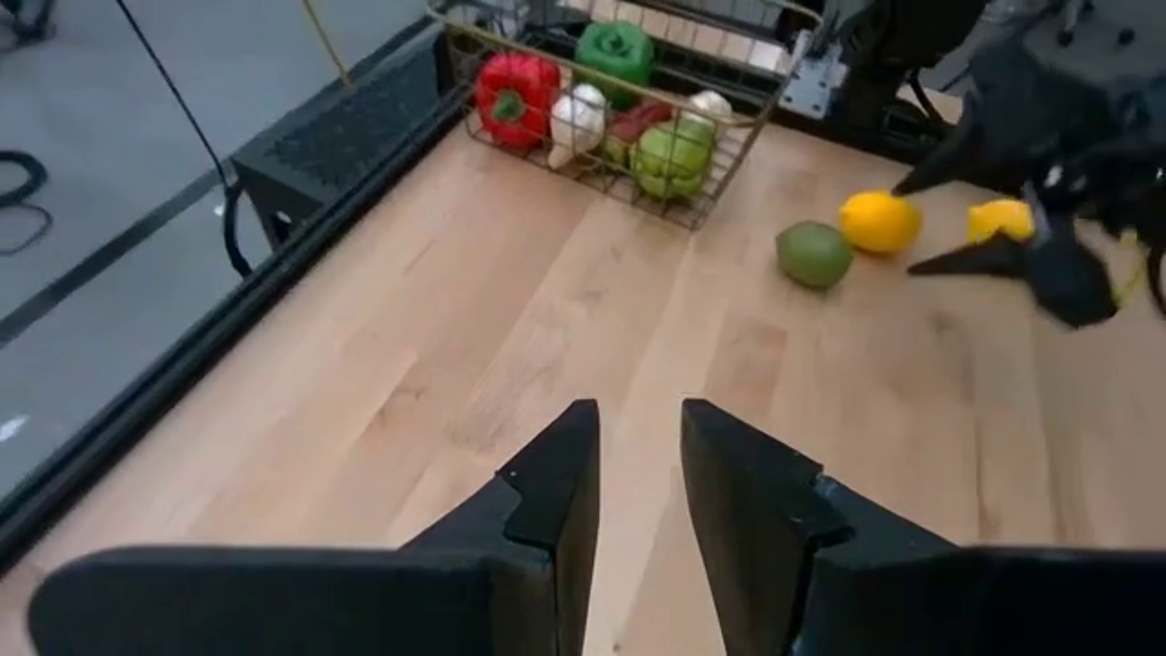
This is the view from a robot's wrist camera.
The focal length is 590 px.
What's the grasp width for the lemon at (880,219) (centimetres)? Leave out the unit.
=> 6.5
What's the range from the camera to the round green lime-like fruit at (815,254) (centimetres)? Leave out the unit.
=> 46.3
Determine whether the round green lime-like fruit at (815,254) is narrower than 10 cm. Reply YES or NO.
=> YES
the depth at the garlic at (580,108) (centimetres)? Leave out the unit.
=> 51.8
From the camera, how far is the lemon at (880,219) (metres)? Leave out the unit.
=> 0.495
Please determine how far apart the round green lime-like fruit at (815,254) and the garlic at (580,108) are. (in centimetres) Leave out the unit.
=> 23.6
